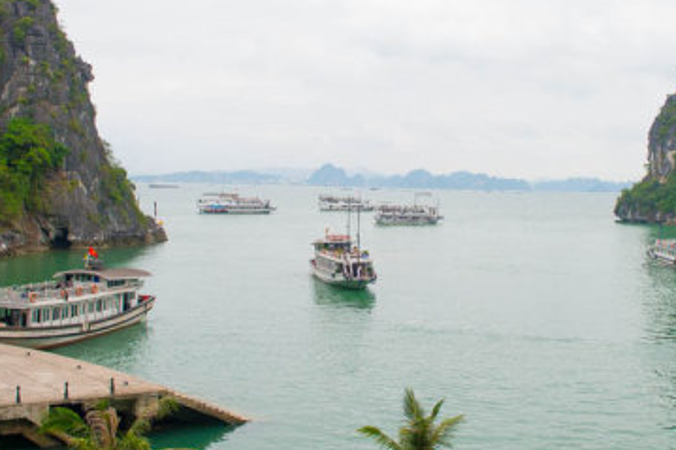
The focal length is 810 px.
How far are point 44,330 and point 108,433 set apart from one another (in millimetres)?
38139

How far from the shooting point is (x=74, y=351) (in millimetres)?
58382

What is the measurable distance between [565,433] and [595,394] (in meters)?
8.81

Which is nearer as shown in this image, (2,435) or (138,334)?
(2,435)

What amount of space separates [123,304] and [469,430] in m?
35.8

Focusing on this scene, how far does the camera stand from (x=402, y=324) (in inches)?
2799

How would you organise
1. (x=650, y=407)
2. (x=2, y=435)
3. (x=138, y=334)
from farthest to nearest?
(x=138, y=334), (x=650, y=407), (x=2, y=435)

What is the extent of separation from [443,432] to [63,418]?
38.2ft

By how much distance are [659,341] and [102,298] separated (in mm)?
43854

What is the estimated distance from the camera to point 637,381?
1994 inches

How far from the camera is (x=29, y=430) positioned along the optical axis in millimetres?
36056

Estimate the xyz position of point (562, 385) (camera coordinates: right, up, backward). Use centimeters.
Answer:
(1398, -998, -4976)

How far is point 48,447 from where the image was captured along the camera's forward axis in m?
36.5

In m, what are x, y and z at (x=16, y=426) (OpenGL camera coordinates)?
(-13.58, -8.54, -35.94)

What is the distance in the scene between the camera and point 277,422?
41579mm

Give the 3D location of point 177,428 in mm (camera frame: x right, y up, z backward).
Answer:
(-7559, -9701, -39760)

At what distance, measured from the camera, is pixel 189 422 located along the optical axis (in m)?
40.1

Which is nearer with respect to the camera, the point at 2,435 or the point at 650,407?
the point at 2,435

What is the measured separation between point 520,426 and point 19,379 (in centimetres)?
2454

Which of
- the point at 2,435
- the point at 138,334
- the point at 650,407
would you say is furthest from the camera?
the point at 138,334

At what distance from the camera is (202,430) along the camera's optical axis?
130 ft

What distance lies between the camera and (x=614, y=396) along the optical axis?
47.1m
